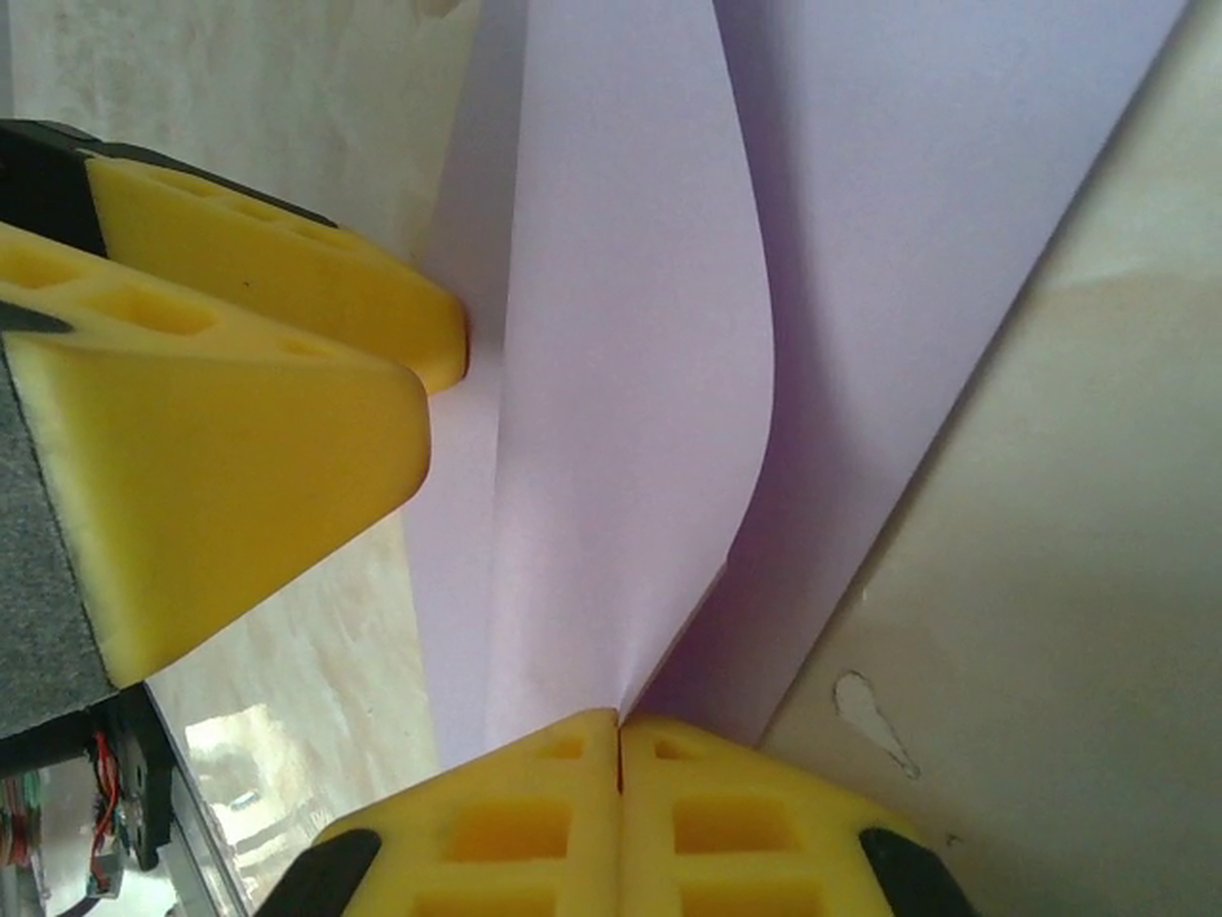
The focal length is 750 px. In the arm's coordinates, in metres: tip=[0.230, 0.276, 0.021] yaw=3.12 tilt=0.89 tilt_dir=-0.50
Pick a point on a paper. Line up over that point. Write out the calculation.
Paper: pixel (927, 138)
Going straight down, the gripper lands at: (676, 724)
Offset right in the picture ≈ 0.033 m
Offset up in the picture ≈ 0.068 m
Picture right, in the arm's axes = (cos(yaw), sin(yaw)) = (cos(3.12), sin(3.12)) = (-1.000, 0.022)
Picture up, in the arm's axes = (-sin(yaw), cos(yaw)) = (-0.022, -1.000)
Move = offset right × picture right + offset up × picture up = 0.033 × (-1.000, 0.022) + 0.068 × (-0.022, -1.000) = (-0.034, -0.067) m
New position = tip + move = (0.230, 0.276) + (-0.034, -0.067) = (0.196, 0.209) m
Distance to move = √((-0.034)² + (-0.067)²) = 0.075 m
Lined up before the move (within 0.02 m)? 0.075 ≥ 0.02, so no
